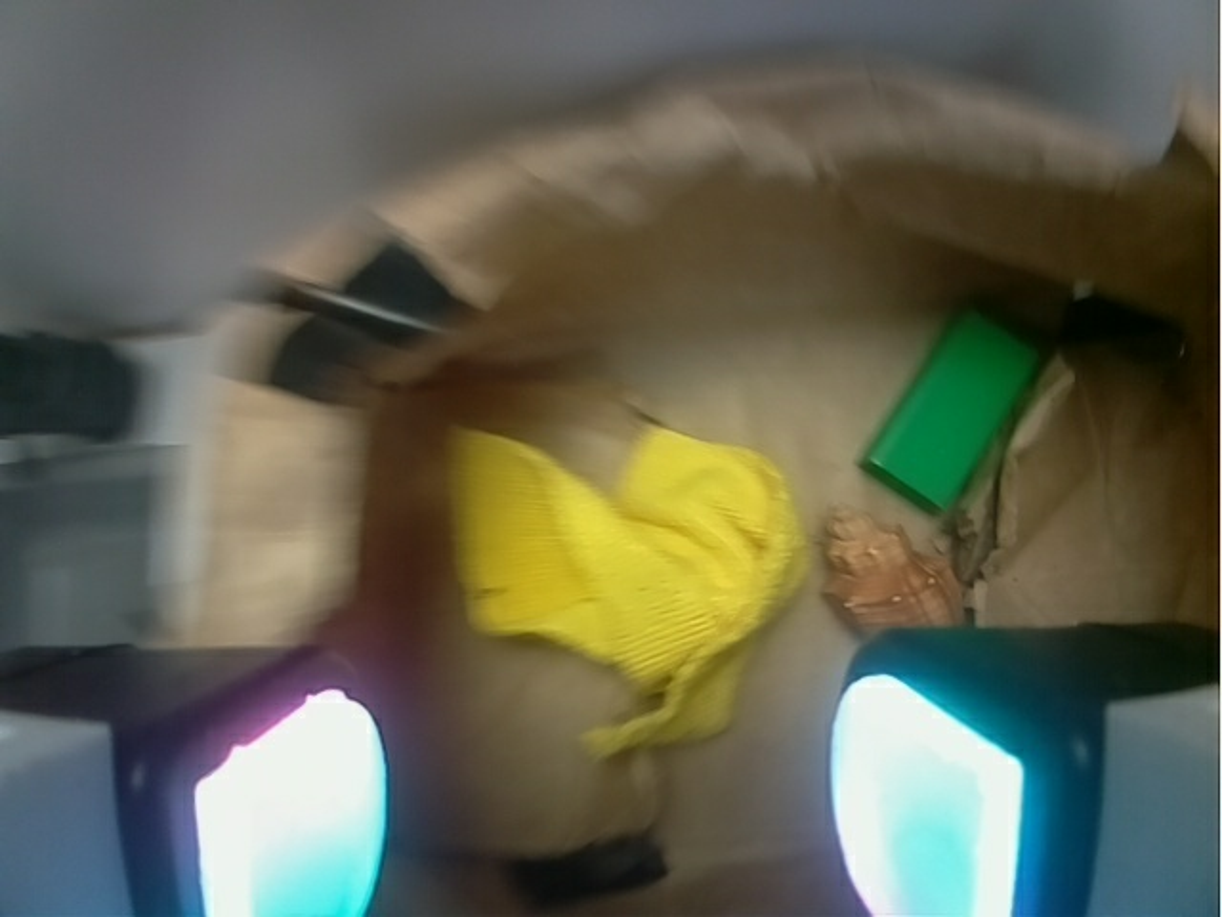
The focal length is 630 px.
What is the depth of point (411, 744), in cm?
19.8
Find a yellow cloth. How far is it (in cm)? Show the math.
Pixel: (655, 581)
Edges: (466, 593), (792, 590)
Size in pixels = sqrt((792 - 466)^2 + (593 - 590)^2) = 326 px
True size: about 9.2 cm
Distance from the camera = focal length * true size / size in pixels = 630 * 9.2 / 326 = 17.8 cm
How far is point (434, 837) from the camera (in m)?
0.193
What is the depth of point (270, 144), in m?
0.161
